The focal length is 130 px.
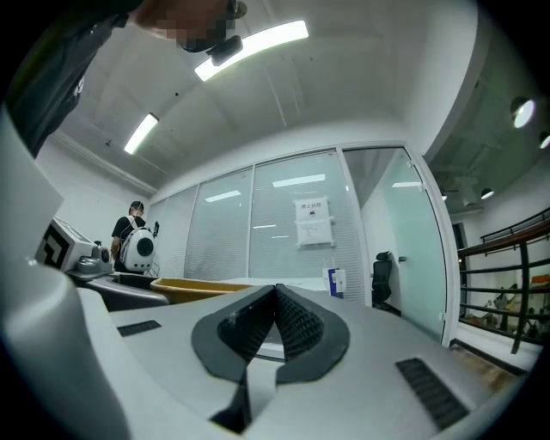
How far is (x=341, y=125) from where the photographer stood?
1440mm

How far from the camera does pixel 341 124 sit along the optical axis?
1.447m

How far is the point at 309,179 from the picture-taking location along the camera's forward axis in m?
1.355

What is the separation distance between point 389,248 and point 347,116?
1.861 metres

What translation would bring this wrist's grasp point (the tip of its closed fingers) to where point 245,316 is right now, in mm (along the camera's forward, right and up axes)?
(-40, -11, -4)

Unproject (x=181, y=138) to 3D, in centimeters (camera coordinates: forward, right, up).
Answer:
(228.9, -213.9, 188.3)

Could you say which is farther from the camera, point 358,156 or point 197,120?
point 197,120

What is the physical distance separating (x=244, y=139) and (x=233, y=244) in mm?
1780

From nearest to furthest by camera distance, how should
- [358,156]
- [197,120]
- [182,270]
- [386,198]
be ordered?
[386,198] → [358,156] → [182,270] → [197,120]

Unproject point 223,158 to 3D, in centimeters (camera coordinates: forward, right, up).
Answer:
(203.3, -89.3, 108.4)

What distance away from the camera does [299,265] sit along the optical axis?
3.697 feet

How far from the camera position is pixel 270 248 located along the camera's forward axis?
1.269 meters

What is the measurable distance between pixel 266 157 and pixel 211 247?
1.397 m

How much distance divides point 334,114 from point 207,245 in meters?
2.614

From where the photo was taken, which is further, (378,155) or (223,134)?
(223,134)

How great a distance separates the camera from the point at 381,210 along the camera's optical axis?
113.2cm

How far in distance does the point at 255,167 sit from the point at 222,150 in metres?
1.018

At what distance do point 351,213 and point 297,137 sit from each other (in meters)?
1.262

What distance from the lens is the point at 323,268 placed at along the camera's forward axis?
1.042m

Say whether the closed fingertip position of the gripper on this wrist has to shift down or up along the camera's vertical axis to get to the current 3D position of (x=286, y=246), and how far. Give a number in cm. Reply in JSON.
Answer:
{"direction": "down", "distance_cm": 18.5}

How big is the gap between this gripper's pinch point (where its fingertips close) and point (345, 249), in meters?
1.125

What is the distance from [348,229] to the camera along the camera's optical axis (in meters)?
1.074

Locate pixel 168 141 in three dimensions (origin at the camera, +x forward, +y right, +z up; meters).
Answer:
(2.292, -2.579, 1.919)

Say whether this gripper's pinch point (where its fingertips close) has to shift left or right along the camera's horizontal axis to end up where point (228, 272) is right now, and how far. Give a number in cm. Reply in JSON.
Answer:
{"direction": "left", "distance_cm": 52.1}

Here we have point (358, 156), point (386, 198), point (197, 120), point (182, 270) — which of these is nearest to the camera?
point (386, 198)

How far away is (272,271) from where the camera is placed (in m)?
1.191
